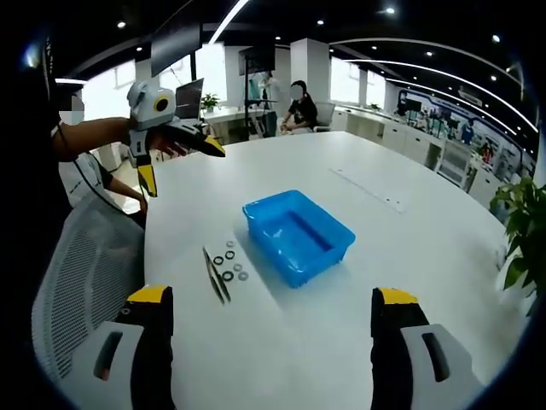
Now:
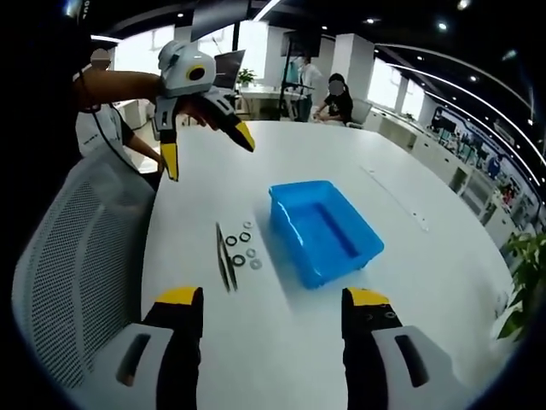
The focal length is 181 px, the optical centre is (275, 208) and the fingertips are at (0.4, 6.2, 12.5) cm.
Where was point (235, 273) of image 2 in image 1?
[226, 287]
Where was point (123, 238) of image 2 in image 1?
[122, 278]
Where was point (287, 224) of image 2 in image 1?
[264, 235]
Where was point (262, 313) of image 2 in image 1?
[255, 317]
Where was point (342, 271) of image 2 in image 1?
[322, 267]
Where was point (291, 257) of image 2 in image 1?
[272, 264]
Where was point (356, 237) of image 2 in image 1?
[328, 234]
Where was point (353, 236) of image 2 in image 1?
[326, 233]
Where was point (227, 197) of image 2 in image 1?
[208, 222]
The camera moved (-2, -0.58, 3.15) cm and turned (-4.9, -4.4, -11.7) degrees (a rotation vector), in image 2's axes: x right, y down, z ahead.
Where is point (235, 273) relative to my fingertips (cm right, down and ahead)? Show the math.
Same point in image 1: (226, 287)
Lens distortion: too large to triangulate
Depth by eye ≈ 22.5 cm
Right of the camera ≈ -5.3 cm
Down from the camera ≈ 8.6 cm
From the fingertips = (right, down, depth) − fingertips = (-5.3, 8.6, 22.5) − (0.4, 6.2, 12.5) = (-5.7, 2.4, 10.0) cm
Between the fingers? no
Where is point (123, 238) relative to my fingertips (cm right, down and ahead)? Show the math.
Same point in image 1: (122, 278)
Lens distortion: too large to triangulate
Depth by eye ≈ 20.6 cm
Right of the camera ≈ -23.8 cm
Down from the camera ≈ 4.7 cm
From the fingertips = (right, down, depth) − fingertips = (-23.8, 4.7, 20.6) − (0.4, 6.2, 12.5) = (-24.2, -1.5, 8.1) cm
Between the fingers? no
